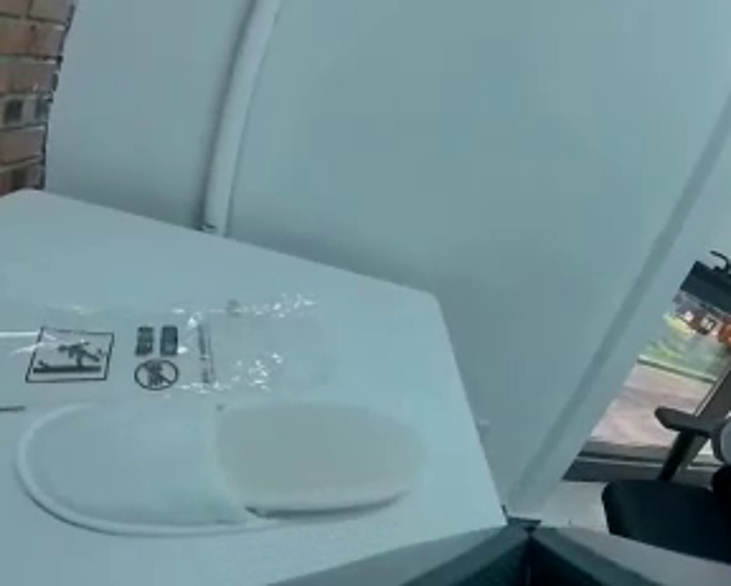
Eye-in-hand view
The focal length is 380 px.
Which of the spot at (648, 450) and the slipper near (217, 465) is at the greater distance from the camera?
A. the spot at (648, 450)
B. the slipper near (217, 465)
A

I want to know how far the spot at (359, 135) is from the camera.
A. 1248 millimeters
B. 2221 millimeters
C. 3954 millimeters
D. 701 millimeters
D

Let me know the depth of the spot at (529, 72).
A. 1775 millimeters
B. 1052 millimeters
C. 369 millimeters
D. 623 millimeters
D

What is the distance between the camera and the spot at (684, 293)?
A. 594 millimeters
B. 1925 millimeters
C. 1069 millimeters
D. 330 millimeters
C

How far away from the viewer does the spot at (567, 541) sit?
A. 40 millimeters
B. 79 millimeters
B

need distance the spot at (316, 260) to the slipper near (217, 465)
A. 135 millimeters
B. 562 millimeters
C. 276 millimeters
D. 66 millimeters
B

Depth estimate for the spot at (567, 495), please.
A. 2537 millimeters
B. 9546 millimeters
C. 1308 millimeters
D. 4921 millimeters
C

